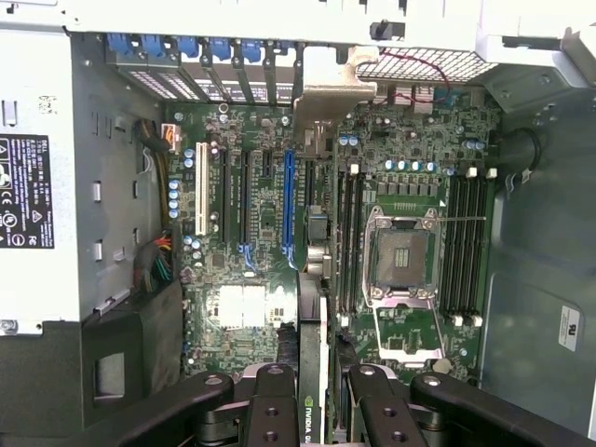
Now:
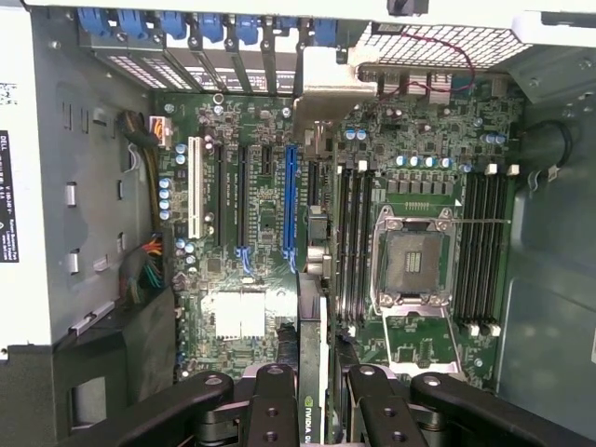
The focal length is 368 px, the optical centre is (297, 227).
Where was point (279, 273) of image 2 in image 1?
[278, 267]
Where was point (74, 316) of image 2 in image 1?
[98, 298]
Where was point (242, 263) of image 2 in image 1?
[244, 258]
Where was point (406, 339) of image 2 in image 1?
[396, 330]
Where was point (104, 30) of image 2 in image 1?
[128, 50]
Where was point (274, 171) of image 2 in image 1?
[274, 174]
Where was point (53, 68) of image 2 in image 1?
[85, 82]
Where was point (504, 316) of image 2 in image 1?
[486, 308]
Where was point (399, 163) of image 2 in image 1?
[388, 167]
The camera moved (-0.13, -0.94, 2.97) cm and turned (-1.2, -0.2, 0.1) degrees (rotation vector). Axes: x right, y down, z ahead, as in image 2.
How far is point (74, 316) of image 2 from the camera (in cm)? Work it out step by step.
Same point in image 1: (98, 298)
Lens distortion: small
With the camera's turn undone = (98, 298) rotated by (1.2, 0.2, -0.1) degrees = (101, 290)
Disparity in x = 101 - 74 = 27 px
Pixels from centre = 101 - 297 = -196 px
Depth = (focal length * move right - pixels from centre * move ahead) / disparity = (368 * (-0.13) - (-196) * 2.97) / 27 = (-47.84 - (-582.12)) / 27 = 534.28 / 27 = 19.8 cm
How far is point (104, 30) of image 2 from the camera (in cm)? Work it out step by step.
Same point in image 1: (128, 50)
Lens distortion: small
With the camera's turn undone = (128, 50) rotated by (1.2, 0.2, -0.1) degrees = (127, 41)
Disparity in x = 127 - 104 = 23 px
Pixels from centre = 127 - 297 = -170 px
Depth = (focal length * move right - pixels from centre * move ahead) / disparity = (368 * (-0.13) - (-170) * 2.97) / 23 = (-47.84 - (-504.9)) / 23 = 457.06 / 23 = 19.9 cm
